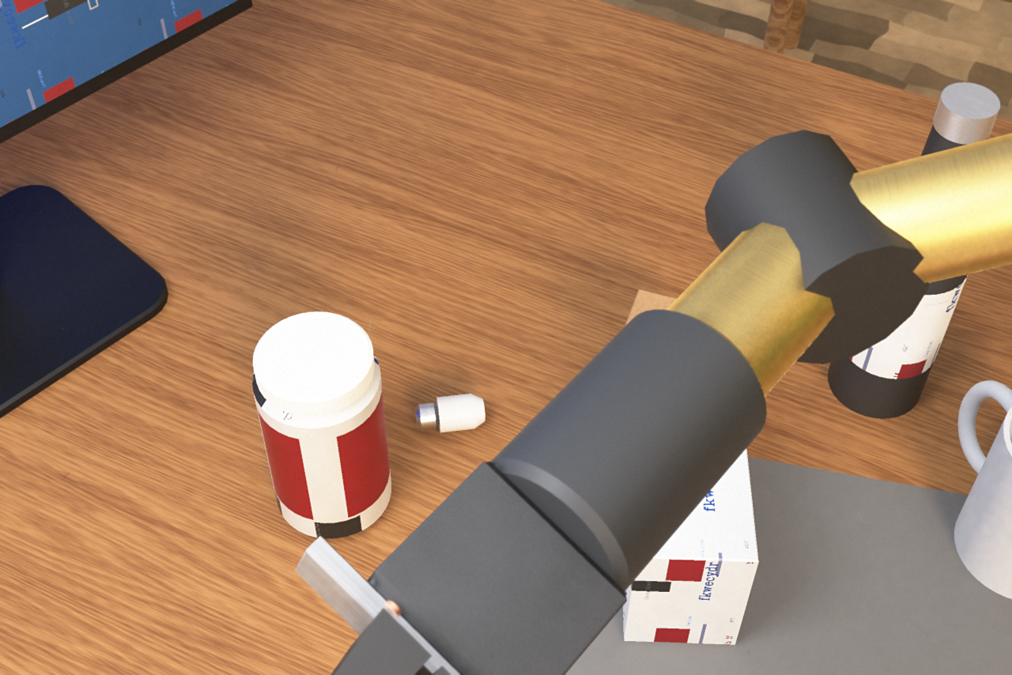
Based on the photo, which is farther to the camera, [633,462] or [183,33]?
[183,33]

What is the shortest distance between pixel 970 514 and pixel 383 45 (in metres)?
0.605

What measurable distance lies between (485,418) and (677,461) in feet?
1.501

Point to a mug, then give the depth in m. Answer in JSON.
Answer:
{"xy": [987, 494], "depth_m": 0.731}

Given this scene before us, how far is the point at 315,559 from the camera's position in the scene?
34.5cm

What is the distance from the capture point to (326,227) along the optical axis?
954mm

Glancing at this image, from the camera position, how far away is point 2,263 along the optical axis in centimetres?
91.3

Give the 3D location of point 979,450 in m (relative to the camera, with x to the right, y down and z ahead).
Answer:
(0.282, 0.067, 0.790)

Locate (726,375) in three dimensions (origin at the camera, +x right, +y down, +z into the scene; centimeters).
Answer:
(6.4, 1.1, 38.7)

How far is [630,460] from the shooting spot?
36.5cm

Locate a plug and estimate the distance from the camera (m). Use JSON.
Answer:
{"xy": [451, 413], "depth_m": 0.818}

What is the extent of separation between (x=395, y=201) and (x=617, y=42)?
0.855 ft

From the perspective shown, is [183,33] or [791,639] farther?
[183,33]

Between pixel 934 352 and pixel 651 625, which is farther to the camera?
pixel 934 352

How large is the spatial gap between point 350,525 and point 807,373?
315 mm

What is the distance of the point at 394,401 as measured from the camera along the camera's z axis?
849 mm

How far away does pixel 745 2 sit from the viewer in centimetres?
229.7

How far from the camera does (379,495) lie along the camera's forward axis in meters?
0.771

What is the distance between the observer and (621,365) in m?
0.386
